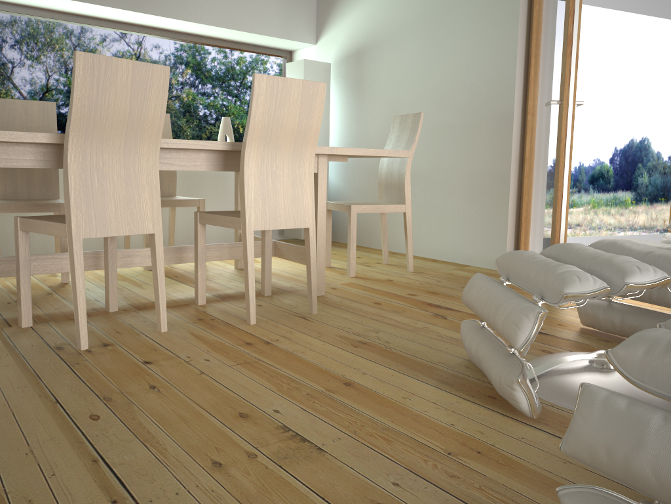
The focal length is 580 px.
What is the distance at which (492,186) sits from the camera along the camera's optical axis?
389 cm

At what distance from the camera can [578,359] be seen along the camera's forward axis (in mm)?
1769

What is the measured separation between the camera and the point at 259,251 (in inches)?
130

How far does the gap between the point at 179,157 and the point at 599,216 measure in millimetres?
21340

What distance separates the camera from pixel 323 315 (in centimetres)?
259

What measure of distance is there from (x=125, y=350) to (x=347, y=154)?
139cm

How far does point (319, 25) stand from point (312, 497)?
15.8 feet

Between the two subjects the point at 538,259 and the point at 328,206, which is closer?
the point at 538,259

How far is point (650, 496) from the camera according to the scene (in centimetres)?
84

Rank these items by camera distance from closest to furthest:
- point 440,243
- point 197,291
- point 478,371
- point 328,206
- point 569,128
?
point 478,371 < point 197,291 < point 569,128 < point 328,206 < point 440,243

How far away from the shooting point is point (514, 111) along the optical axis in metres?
3.73

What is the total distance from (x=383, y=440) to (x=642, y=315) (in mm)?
1317

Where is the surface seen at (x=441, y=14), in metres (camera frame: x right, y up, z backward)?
(0.76, 1.57, -4.16)

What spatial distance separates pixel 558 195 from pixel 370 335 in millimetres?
1308

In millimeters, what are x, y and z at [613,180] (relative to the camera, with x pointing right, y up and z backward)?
(10149, 1987, -21241)

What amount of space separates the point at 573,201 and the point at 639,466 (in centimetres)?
2140

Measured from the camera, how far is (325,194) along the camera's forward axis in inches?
116

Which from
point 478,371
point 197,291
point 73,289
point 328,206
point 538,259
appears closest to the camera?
point 538,259

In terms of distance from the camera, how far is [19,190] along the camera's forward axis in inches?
133

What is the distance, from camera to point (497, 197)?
3.87m

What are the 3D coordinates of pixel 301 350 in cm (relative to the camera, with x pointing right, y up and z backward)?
(-12, -42, -208)

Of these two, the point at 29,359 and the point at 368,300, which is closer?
the point at 29,359

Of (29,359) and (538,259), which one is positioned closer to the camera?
(538,259)
